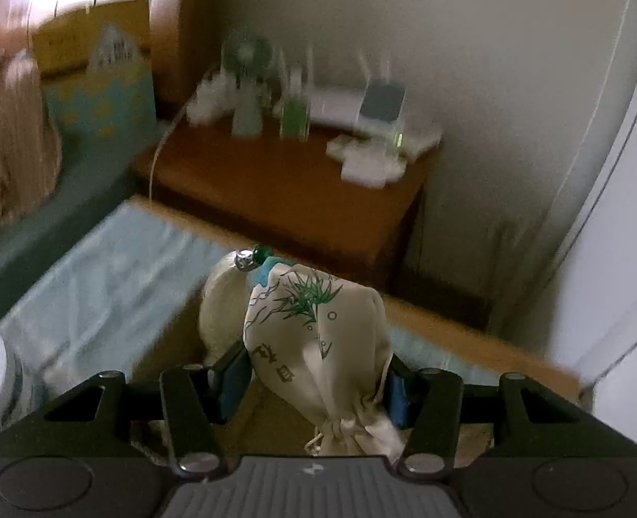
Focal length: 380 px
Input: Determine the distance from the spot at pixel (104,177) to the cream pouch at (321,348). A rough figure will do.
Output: 0.68 m.
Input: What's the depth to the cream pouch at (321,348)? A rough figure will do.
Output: 0.11 m.
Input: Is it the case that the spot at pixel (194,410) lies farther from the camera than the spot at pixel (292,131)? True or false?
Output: False.
